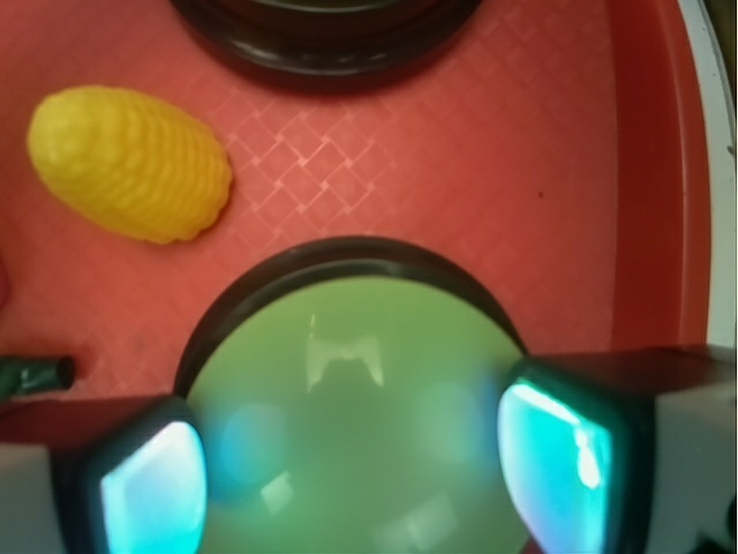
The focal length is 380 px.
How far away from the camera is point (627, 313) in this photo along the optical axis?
9.8cm

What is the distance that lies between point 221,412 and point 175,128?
0.05m

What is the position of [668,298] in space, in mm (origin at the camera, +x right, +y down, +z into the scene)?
(79, 4, 89)

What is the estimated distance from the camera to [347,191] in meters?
0.10

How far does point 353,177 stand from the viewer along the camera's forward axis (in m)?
0.10

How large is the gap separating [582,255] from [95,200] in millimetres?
113

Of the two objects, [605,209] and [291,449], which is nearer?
[291,449]

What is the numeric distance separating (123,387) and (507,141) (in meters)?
0.12

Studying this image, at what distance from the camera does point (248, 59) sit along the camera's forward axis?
0.277 ft

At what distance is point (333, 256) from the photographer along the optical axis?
3.11 inches

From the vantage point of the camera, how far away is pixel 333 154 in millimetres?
95

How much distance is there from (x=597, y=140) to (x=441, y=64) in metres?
0.05

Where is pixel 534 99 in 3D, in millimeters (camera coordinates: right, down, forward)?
(49, -48, 97)

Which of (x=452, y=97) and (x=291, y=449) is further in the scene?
(x=452, y=97)

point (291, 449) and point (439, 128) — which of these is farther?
point (439, 128)

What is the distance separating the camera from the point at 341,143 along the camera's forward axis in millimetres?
95

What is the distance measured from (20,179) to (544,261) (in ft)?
0.46

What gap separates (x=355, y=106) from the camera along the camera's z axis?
0.10m

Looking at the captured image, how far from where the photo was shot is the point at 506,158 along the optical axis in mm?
98

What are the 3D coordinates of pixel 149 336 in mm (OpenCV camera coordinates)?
(-51, 14, 95)

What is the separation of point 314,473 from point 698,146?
11.7 cm
